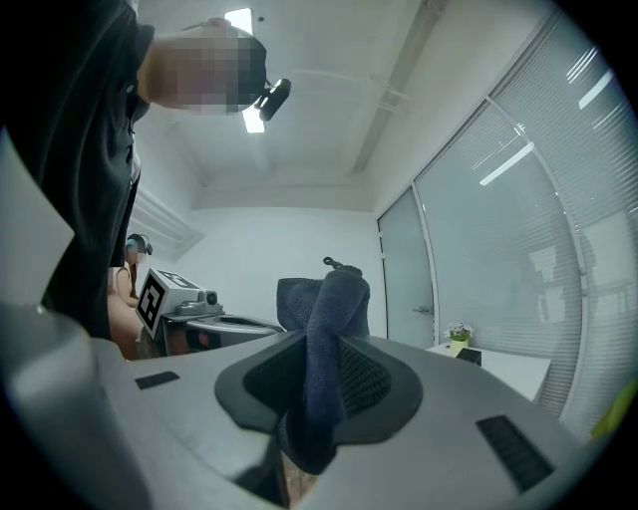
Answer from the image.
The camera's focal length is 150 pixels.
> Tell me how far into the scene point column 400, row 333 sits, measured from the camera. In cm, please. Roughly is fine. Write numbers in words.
One hundred sixty centimetres.
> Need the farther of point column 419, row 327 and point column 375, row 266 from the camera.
Point column 375, row 266.
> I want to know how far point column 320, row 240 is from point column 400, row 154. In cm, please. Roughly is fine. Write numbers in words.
One hundred fifty-six centimetres.
